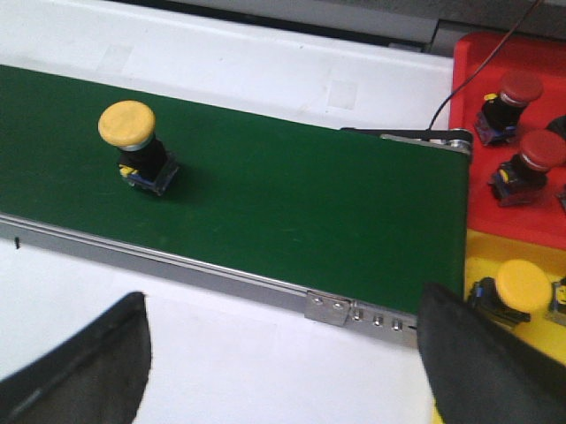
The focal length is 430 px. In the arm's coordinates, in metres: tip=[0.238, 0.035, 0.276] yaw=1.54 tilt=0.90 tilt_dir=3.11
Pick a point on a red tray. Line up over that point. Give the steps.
Red tray: pixel (539, 223)
Spot straight below the gripper: (293, 417)
Gap right in the picture ≈ 0.234 m
Gap up in the picture ≈ 0.160 m
Picture right, in the arm's axes = (cos(yaw), sin(yaw)) = (cos(1.54), sin(1.54)) = (0.031, 1.000)
Picture up, in the arm's axes = (-sin(yaw), cos(yaw)) = (-1.000, 0.031)
Move = gap right * picture right + gap up * picture up = 0.234 * (0.031, 1.000) + 0.160 * (-1.000, 0.031) = (-0.153, 0.239) m
Goal = tip + move = (0.238, 0.035) + (-0.153, 0.239) = (0.085, 0.274) m
Length of the move = sqrt((-0.153)^2 + 0.239^2) = 0.284 m
Lined up before moving (within 0.02 m)? 0.284 >= 0.02, so no
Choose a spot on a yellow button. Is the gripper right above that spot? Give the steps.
Yellow button: pixel (523, 286)
Spot straight below the gripper: (293, 417)
Gap right in the picture ≈ 0.163 m
Gap up in the picture ≈ 0.074 m
Picture right, in the arm's axes = (cos(yaw), sin(yaw)) = (cos(1.54), sin(1.54)) = (0.031, 1.000)
Picture up, in the arm's axes = (-sin(yaw), cos(yaw)) = (-1.000, 0.031)
Move = gap right * picture right + gap up * picture up = 0.163 * (0.031, 1.000) + 0.074 * (-1.000, 0.031) = (-0.069, 0.165) m
Goal = tip + move = (0.238, 0.035) + (-0.069, 0.165) = (0.169, 0.200) m
Length of the move = sqrt((-0.069)^2 + 0.165^2) = 0.179 m
Lined up (within 0.02 m)? 0.179 >= 0.02, so no
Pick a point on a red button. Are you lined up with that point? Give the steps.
Red button: pixel (522, 86)
Spot straight below the gripper: (293, 417)
Gap right in the picture ≈ 0.214 m
Gap up in the picture ≈ 0.261 m
Picture right, in the arm's axes = (cos(yaw), sin(yaw)) = (cos(1.54), sin(1.54)) = (0.031, 1.000)
Picture up, in the arm's axes = (-sin(yaw), cos(yaw)) = (-1.000, 0.031)
Move = gap right * picture right + gap up * picture up = 0.214 * (0.031, 1.000) + 0.261 * (-1.000, 0.031) = (-0.254, 0.222) m
Goal = tip + move = (0.238, 0.035) + (-0.254, 0.222) = (-0.016, 0.257) m
Length of the move = sqrt((-0.254)^2 + 0.222^2) = 0.337 m
Lined up (within 0.02 m)? 0.337 >= 0.02, so no
